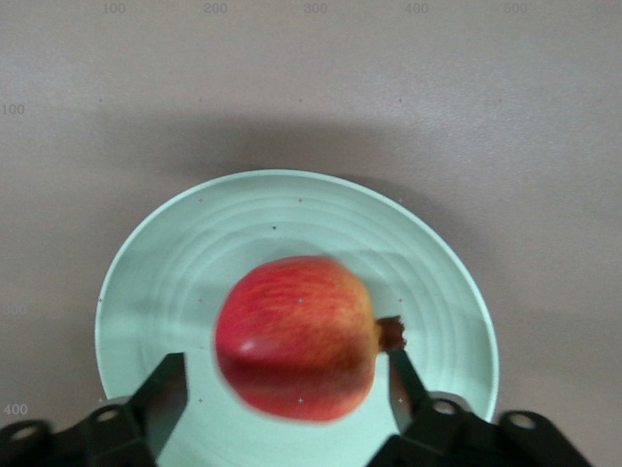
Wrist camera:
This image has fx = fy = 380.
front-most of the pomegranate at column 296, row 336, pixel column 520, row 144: The pomegranate at column 296, row 336
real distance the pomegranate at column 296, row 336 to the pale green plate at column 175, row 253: 10.2 cm
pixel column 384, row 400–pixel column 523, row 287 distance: 10.3 cm
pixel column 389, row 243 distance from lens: 19.8 cm
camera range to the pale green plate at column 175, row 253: 21.6 cm
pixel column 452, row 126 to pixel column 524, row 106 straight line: 3.6 cm
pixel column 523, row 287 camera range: 20.4 cm
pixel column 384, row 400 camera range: 22.5 cm
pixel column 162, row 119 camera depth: 21.2 cm
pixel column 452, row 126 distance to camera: 19.2 cm
